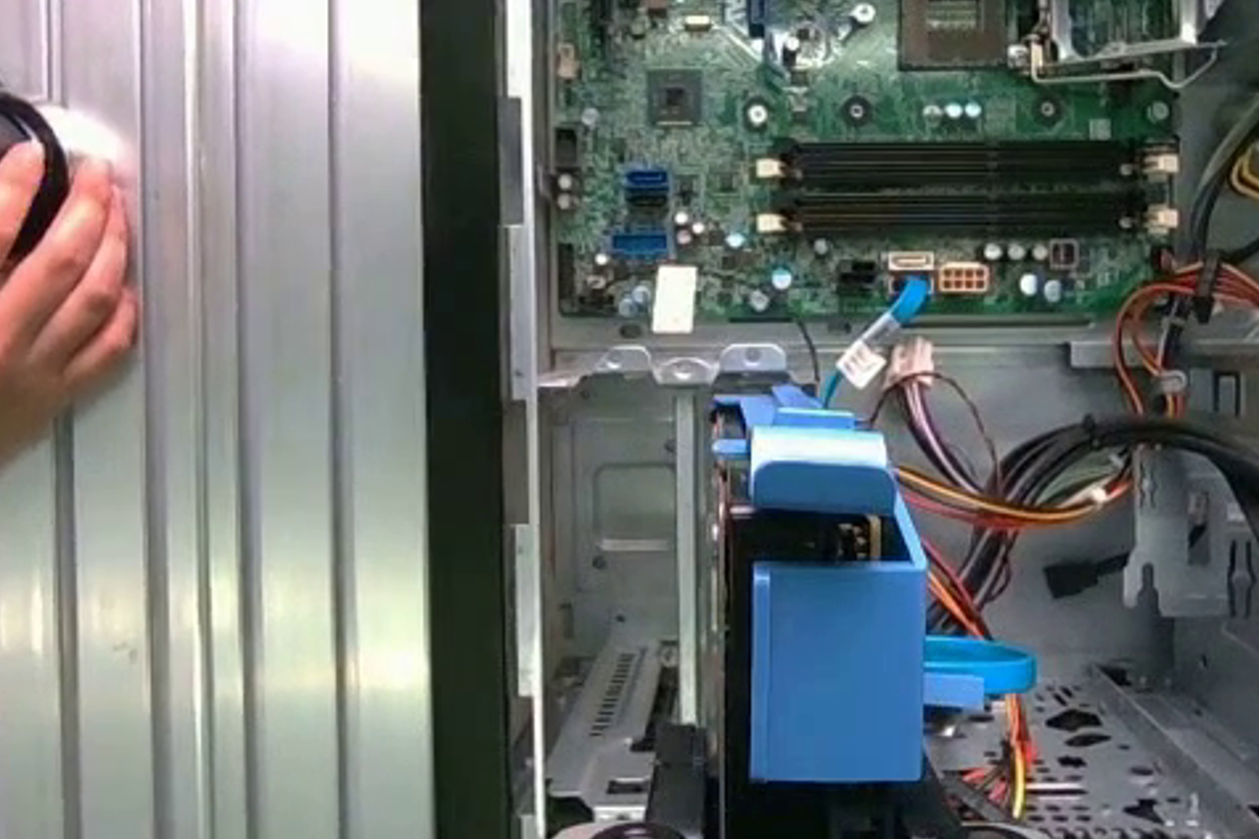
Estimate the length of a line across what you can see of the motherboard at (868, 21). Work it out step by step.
Actual size: about 24.7 cm
Edge pixels: (551, 21), (1202, 21)
Size in the image = 1202 - 551 = 651 px
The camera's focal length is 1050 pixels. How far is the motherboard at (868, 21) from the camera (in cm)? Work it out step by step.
Distance from the camera = focal length * actual size / size in the image = 1050 * 24.7 / 651 = 39.8 cm
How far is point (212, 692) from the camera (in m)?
0.44
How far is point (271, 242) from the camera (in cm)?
43.7
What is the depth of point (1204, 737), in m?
0.37
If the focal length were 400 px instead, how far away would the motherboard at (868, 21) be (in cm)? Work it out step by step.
Distance from the camera = focal length * actual size / size in the image = 400 * 24.7 / 651 = 15.2 cm
